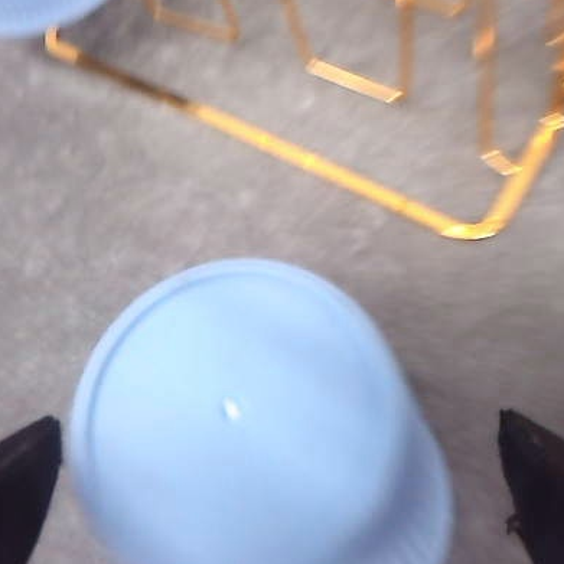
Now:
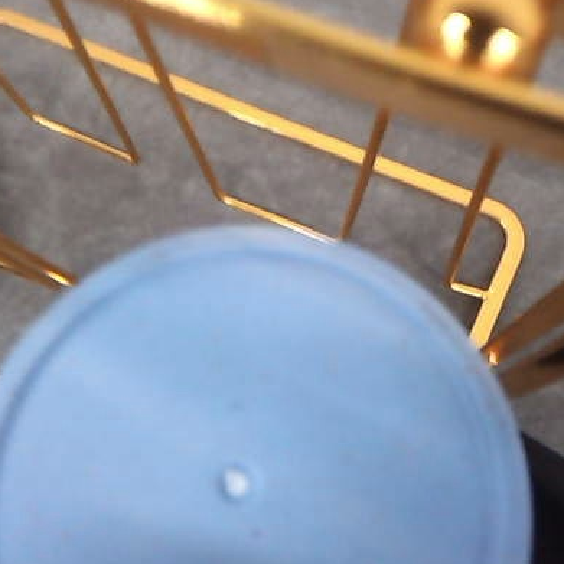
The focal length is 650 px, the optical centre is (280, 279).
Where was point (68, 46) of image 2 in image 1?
out of view
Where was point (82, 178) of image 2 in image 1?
out of view
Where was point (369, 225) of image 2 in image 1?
[487, 7]
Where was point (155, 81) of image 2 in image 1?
out of view
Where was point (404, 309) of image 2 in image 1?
moved
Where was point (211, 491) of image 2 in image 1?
moved
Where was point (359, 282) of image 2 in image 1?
moved
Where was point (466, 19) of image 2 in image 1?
out of view
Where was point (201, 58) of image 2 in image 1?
out of view
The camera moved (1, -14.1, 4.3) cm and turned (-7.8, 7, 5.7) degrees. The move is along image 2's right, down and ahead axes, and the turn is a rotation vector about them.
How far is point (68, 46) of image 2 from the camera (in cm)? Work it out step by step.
Match in image 1: out of view, so can't triangulate
Depth by eye: about 25.7 cm
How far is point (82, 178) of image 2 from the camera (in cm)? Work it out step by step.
Match in image 1: out of view, so can't triangulate
Depth by eye: about 24.0 cm
